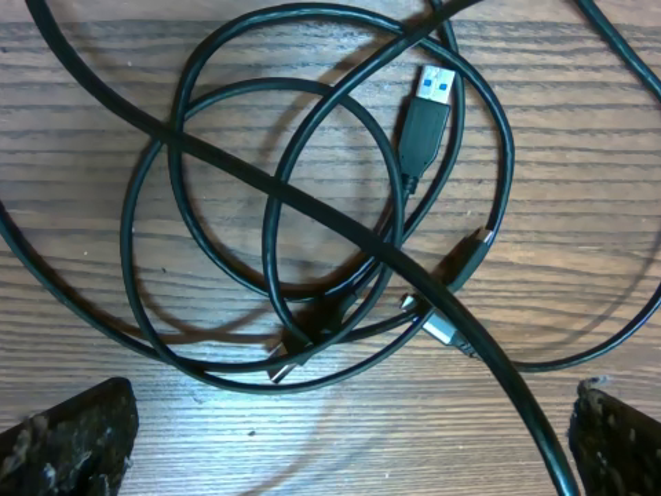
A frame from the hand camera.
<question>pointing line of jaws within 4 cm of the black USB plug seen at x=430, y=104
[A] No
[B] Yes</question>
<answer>[A] No</answer>
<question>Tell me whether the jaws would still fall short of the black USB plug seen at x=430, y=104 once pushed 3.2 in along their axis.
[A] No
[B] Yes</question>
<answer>[B] Yes</answer>
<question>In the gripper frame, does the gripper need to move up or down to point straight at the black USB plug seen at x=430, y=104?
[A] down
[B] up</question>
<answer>[B] up</answer>
